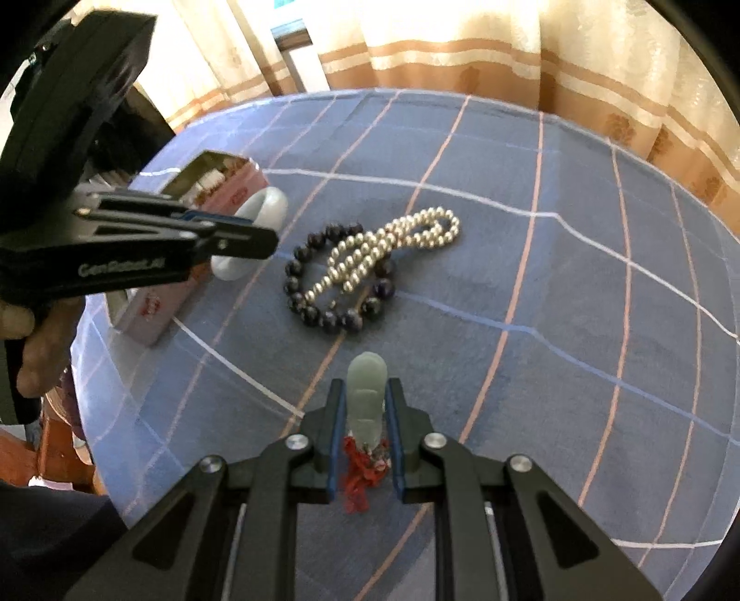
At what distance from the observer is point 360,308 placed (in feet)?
0.555

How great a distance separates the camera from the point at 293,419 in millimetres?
153

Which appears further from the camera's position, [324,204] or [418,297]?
[324,204]

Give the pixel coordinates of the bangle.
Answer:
(268, 206)

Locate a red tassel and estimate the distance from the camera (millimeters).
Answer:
(359, 476), 121 millimeters

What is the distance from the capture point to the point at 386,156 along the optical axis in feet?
0.753

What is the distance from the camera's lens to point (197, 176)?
0.289 meters

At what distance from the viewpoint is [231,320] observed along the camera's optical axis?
0.641 feet

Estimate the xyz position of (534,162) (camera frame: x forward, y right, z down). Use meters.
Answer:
(0.187, 0.150, -0.133)

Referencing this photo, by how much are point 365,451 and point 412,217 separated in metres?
0.143

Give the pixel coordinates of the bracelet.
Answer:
(315, 310)

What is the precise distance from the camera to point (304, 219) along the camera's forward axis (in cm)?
21.9

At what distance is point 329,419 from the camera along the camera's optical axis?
87 millimetres

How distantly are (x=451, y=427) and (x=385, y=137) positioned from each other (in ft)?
0.858

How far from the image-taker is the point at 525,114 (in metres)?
0.215

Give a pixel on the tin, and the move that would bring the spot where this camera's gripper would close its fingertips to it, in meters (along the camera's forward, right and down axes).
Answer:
(231,185), offset (0.073, -0.111, -0.145)

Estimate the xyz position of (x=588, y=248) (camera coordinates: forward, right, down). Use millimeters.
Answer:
(147, 157, -46)

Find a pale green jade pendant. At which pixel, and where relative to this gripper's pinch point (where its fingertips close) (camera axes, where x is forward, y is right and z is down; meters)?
(368, 393), offset (-0.015, 0.001, -0.004)

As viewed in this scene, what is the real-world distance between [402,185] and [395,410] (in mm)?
180

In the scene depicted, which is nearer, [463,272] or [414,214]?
[463,272]

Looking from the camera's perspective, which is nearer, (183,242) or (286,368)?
(183,242)

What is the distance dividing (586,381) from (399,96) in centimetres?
35.5

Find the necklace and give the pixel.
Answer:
[393, 245]
